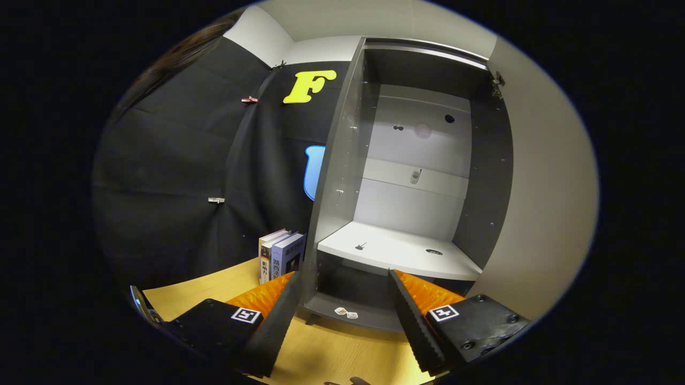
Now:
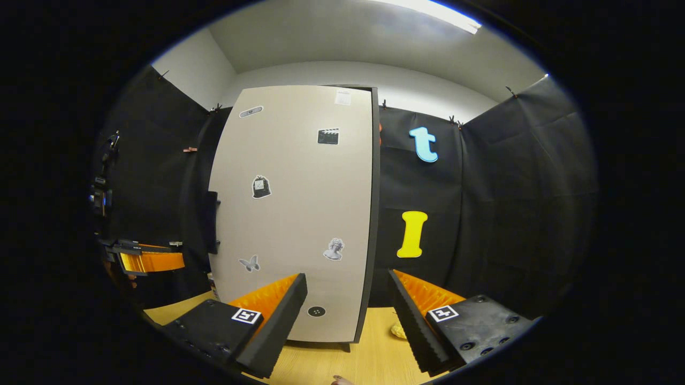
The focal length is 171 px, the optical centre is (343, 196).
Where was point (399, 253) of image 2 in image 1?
hidden
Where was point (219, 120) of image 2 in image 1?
[285, 73]
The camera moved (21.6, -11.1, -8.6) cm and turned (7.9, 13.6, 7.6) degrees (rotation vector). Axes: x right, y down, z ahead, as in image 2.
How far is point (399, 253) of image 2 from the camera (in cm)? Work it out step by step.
Match in image 1: hidden, so can't triangulate
Depth by eye ≈ 83.6 cm
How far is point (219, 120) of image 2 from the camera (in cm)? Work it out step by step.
Match in image 1: (285, 73)
Lens distortion: too large to triangulate
Depth by eye ≈ 88.7 cm
